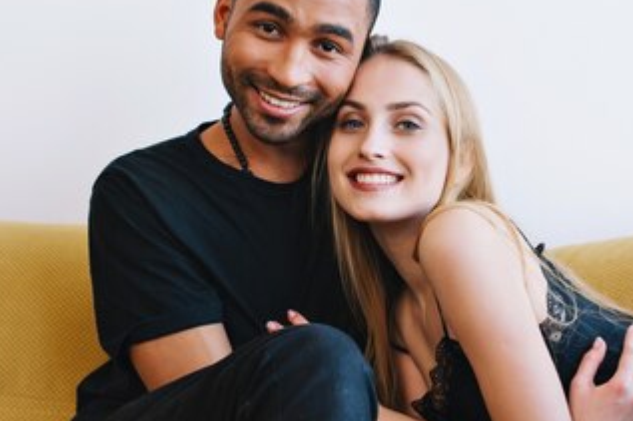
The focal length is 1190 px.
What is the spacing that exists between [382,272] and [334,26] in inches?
13.1

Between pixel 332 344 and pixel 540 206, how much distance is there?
102cm

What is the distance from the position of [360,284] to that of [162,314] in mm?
271

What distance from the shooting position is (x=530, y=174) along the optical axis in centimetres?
205

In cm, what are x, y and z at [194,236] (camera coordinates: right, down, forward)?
(-16, 3, 154)

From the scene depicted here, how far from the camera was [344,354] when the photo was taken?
110 centimetres

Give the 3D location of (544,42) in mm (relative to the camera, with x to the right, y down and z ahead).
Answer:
(391, -288, 2040)

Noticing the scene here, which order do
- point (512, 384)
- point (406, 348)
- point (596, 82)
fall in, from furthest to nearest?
point (596, 82)
point (406, 348)
point (512, 384)

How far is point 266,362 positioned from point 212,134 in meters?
0.62

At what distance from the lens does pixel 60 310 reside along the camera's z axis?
5.98 ft

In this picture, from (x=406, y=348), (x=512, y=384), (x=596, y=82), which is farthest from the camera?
(x=596, y=82)

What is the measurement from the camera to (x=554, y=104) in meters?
2.04

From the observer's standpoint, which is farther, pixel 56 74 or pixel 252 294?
pixel 56 74

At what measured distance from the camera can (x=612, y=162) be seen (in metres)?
2.03

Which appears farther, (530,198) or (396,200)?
(530,198)

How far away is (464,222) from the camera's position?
1.41 meters

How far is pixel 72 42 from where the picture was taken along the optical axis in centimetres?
213

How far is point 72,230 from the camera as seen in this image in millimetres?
1890

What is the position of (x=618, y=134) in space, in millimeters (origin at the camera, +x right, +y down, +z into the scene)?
(519, -131, 2032)

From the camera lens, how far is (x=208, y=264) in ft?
5.03

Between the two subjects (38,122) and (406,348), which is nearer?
(406,348)

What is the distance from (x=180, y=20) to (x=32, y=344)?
0.64 meters

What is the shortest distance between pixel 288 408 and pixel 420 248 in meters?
0.43
